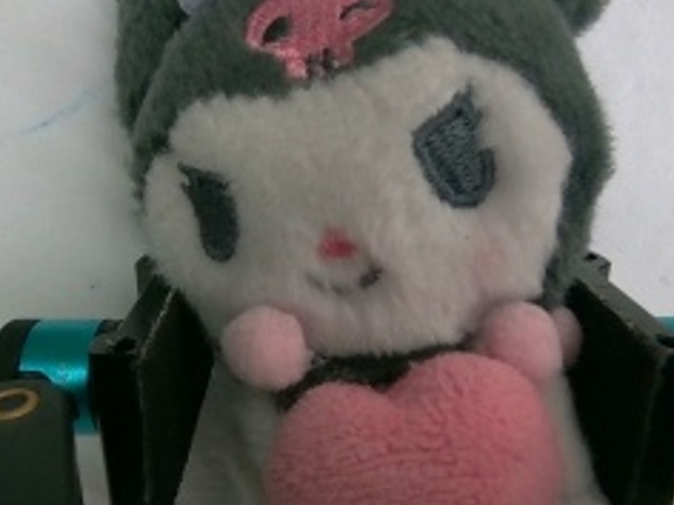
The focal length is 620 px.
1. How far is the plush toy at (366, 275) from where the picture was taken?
It's 2.4 in away.
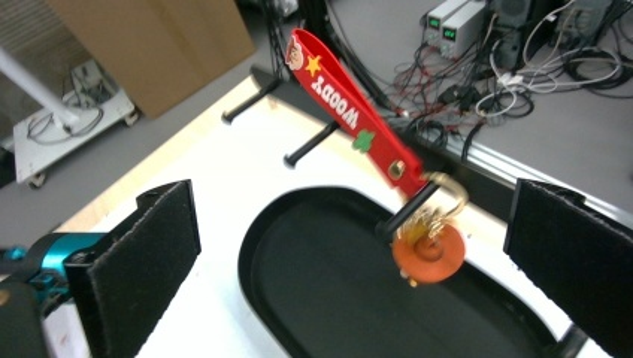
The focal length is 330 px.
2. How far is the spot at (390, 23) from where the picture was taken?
It's 69.5 in away.
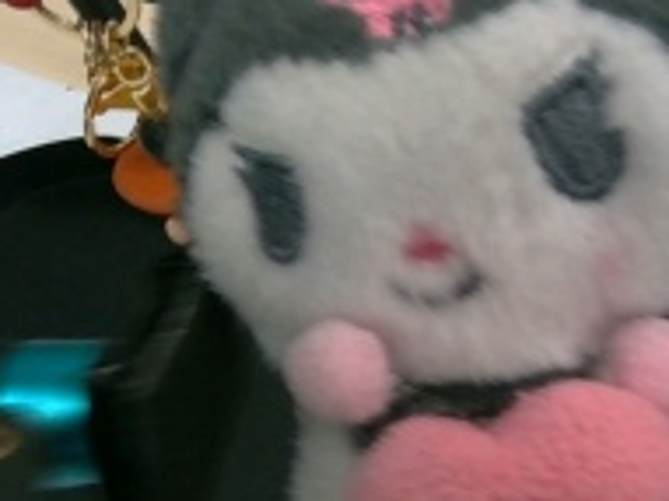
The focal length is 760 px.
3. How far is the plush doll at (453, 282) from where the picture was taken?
It's 2.6 in away.
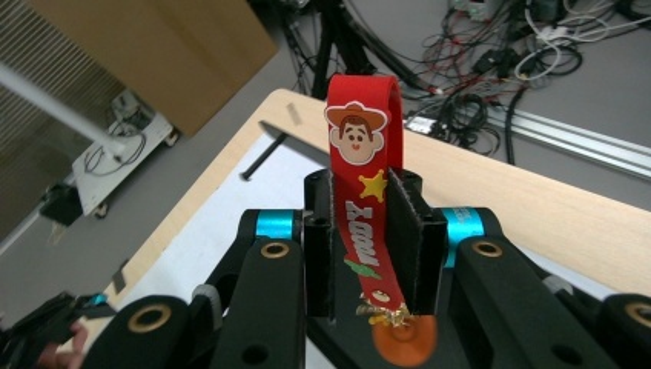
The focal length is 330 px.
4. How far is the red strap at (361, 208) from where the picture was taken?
It's 4.8 in away.
